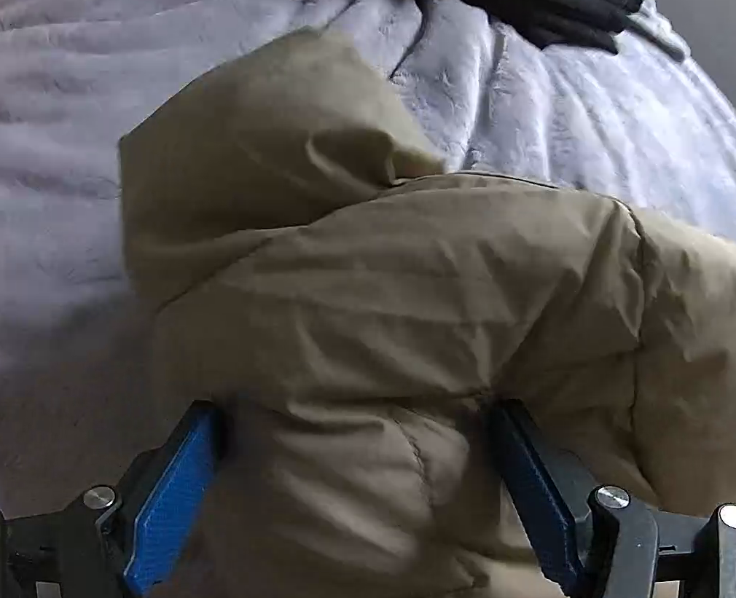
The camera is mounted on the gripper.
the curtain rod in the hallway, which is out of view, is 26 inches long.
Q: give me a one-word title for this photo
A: jacket
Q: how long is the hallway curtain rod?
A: 26 inches
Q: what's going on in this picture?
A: a gripper with blue-padded jaws is positioned over a tan puffy jacket lying on a soft, pale fuzzy blanket.
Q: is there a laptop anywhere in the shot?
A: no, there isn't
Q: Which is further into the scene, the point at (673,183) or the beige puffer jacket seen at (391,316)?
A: the point at (673,183)
